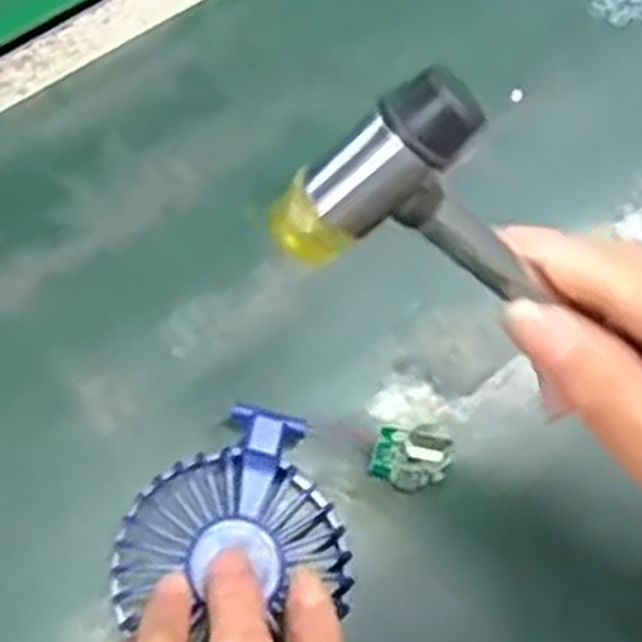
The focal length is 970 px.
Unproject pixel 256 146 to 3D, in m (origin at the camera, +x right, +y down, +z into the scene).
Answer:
(-0.029, -0.078, 0.424)

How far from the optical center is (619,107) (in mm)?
468

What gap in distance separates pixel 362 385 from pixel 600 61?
202 mm

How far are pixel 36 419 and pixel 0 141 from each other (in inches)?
4.98

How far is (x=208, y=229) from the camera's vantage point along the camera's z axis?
40.7 cm

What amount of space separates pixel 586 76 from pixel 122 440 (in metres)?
0.276

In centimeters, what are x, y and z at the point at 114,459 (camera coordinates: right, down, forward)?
(-8.2, 5.5, 38.2)

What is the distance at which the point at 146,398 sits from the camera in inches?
15.26

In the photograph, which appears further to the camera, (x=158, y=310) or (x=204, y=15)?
(x=204, y=15)

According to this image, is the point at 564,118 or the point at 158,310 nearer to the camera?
the point at 158,310

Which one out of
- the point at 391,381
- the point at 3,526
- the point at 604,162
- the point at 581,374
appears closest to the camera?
the point at 581,374

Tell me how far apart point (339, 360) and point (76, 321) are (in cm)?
11.0

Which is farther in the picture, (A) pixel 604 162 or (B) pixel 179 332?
(A) pixel 604 162

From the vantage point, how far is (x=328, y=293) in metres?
0.409

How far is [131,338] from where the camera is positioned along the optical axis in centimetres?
39.1

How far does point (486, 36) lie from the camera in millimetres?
462

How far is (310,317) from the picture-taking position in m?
0.408

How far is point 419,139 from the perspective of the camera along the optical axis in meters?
0.235

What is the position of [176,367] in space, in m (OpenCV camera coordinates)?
(-0.059, 0.019, 0.392)

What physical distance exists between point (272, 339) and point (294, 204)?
0.502 ft

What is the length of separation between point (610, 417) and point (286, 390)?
6.29 inches

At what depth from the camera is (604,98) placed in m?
0.467

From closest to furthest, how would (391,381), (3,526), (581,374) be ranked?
(581,374)
(3,526)
(391,381)
